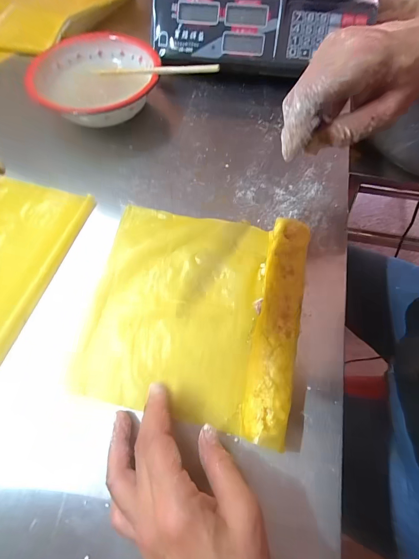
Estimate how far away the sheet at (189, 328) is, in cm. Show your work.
Edge pixels: (283, 217), (222, 432)
Real size ≈ 21.7 cm
Size in pixels = √((283 − 222)² + (432 − 217)²) = 223 px
Focal length ≈ 280 px
Distance from the camera = focal length × real size ÷ size in pixels = 280 × 21.7 ÷ 223 = 27.2 cm
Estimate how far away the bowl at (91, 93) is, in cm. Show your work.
Edge pixels: (24, 78), (159, 78)
Real size ≈ 18.9 cm
Size in pixels = 159 − 24 = 135 px
Distance from the camera = focal length × real size ÷ size in pixels = 280 × 18.9 ÷ 135 = 39.2 cm
